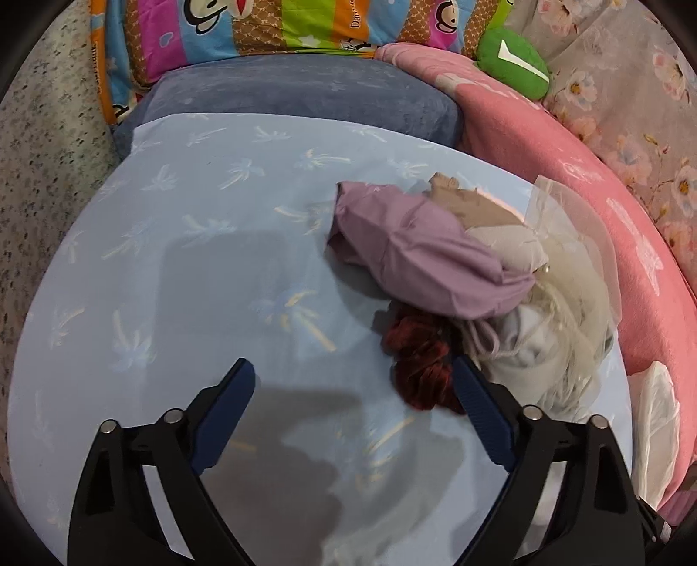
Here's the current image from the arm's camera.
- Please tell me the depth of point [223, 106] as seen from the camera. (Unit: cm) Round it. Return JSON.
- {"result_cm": 32}
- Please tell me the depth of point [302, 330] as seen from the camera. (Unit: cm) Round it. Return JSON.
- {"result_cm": 16}
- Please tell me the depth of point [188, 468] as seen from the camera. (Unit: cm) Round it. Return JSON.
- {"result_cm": 5}
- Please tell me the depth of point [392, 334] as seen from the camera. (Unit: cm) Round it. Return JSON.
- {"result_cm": 15}
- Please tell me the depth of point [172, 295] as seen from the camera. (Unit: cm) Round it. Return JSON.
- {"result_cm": 15}
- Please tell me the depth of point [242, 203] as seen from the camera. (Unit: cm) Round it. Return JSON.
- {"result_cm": 20}
